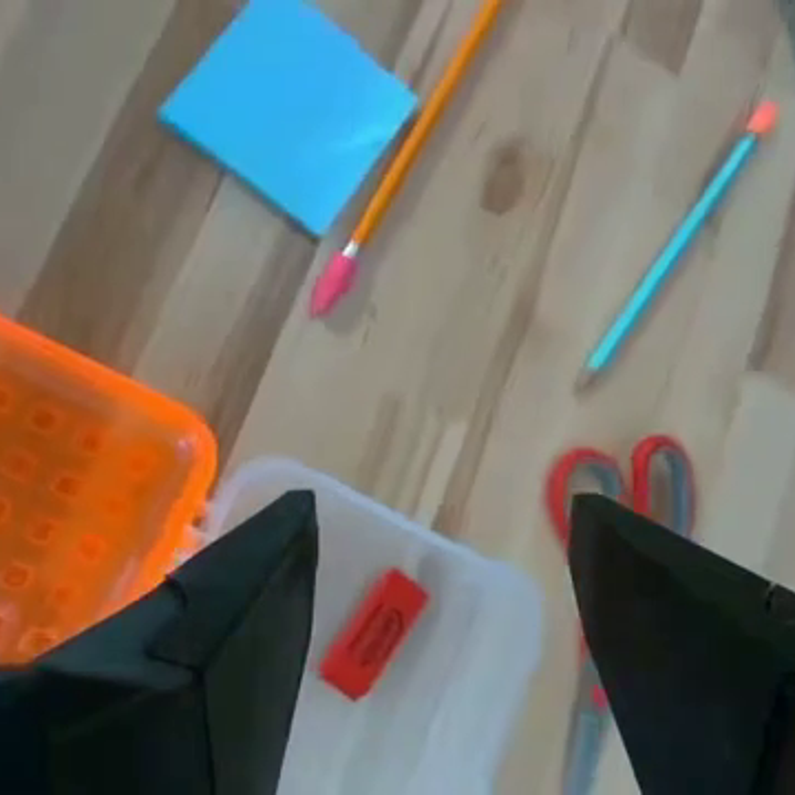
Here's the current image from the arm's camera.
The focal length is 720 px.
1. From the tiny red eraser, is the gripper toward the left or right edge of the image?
right
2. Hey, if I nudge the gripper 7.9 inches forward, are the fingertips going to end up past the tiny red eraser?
yep
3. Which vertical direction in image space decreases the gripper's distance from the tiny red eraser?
down
